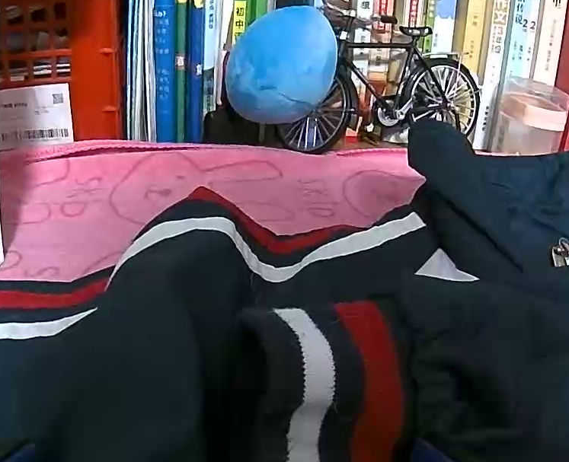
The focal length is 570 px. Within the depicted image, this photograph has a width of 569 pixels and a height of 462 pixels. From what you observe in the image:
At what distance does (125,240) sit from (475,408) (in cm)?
17.9

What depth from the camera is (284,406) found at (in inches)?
5.30

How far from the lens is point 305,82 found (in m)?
0.327

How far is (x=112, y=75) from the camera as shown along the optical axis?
329 millimetres

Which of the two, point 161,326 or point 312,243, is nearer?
point 161,326

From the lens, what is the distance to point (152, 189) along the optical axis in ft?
1.015

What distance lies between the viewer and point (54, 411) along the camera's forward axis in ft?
0.395

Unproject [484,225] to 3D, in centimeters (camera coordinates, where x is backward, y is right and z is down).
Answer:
(-23.9, 8.7, -0.4)

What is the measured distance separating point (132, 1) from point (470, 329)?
10.69 inches

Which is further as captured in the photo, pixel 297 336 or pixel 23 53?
pixel 23 53

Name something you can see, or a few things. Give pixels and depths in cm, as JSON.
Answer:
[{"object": "round blue plush ball", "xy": [280, 65], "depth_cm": 32.2}, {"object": "little black toy bicycle", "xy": [398, 84], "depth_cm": 39.9}, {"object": "orange plastic crate", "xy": [63, 15], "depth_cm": 30.6}]

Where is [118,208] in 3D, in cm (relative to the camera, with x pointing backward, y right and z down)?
(-29.0, -8.6, -1.3)

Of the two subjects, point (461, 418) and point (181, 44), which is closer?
point (461, 418)

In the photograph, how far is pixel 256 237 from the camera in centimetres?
23.2

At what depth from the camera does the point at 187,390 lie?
130 millimetres

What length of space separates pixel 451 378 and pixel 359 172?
0.219 meters

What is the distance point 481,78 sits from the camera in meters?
0.420

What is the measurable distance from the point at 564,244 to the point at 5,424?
27.3cm
